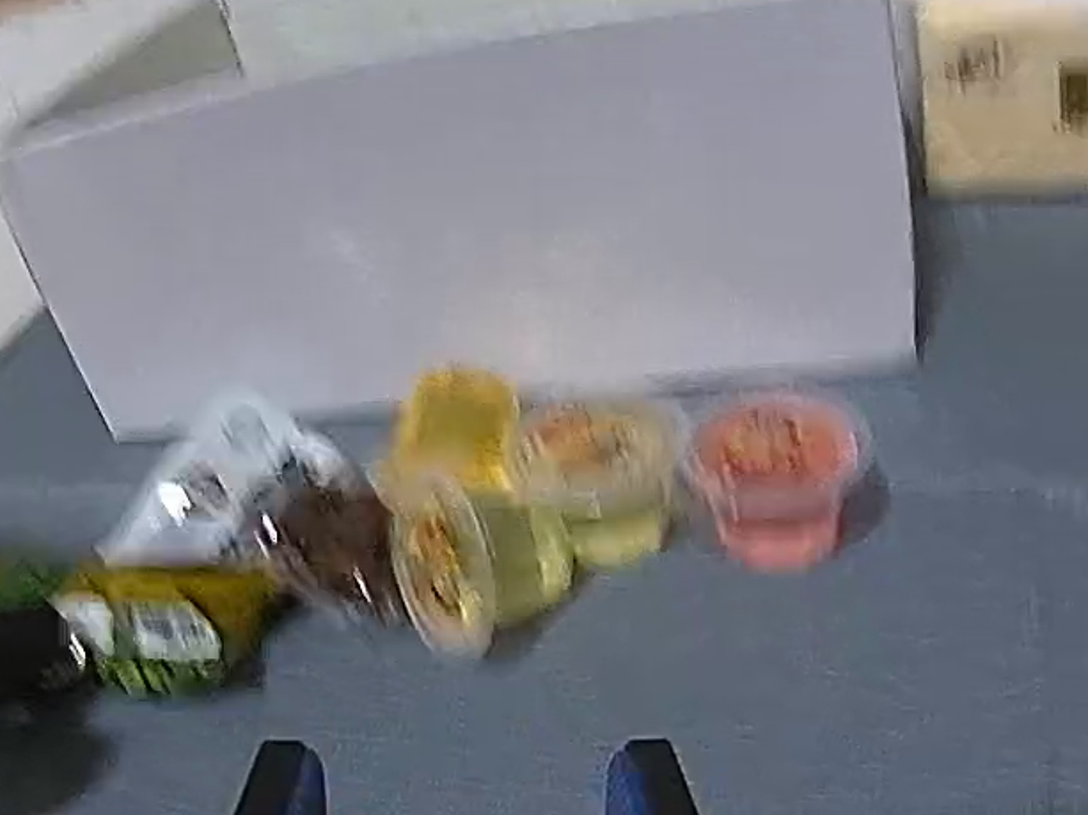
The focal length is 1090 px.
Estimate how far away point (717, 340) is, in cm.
31.8
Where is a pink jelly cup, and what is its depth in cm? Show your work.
Pixel: (774, 464)
Opposite edges: (739, 561), (799, 392)
Size in the image = sqrt((799 - 739)^2 + (561 - 392)^2) = 179 px
Real size: about 4.4 cm
Depth = focal length * real size / size in the image = 1090 * 4.4 / 179 = 26.8 cm
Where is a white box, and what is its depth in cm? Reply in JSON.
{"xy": [567, 151], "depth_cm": 28.8}
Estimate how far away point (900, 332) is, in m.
0.302
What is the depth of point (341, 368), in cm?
35.4
